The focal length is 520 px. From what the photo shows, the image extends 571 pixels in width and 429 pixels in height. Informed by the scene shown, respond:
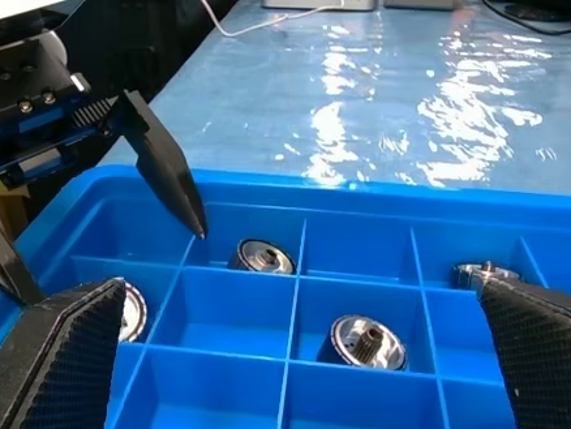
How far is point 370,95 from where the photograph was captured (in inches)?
21.75

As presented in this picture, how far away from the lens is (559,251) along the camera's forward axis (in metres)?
0.257

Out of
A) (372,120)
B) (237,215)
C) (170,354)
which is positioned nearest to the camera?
(170,354)

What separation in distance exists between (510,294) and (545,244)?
184 millimetres

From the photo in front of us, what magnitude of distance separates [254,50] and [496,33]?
1.207ft

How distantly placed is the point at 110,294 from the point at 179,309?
0.465 feet

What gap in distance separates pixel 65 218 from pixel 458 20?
799mm

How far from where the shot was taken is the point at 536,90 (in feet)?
1.896

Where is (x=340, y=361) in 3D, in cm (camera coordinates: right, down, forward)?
(2.2, 6.0, 20.7)

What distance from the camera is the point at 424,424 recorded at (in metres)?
0.190

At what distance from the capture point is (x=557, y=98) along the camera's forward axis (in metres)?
0.559

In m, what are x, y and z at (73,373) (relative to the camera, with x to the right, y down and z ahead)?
(-0.031, 0.023, 0.072)

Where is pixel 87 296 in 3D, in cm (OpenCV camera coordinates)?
(-3.4, 1.4, 8.4)

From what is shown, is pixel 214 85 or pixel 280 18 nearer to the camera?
pixel 214 85

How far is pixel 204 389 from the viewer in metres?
0.197

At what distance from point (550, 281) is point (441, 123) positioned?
0.258m

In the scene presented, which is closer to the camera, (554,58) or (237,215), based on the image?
(237,215)

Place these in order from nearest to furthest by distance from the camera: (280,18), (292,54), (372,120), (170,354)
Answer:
(170,354) < (372,120) < (292,54) < (280,18)

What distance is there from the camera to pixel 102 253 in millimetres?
265

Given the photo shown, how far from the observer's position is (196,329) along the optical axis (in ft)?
0.775

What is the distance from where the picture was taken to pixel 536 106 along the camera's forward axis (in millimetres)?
538

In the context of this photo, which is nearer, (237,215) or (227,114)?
(237,215)

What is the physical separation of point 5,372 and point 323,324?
0.593ft
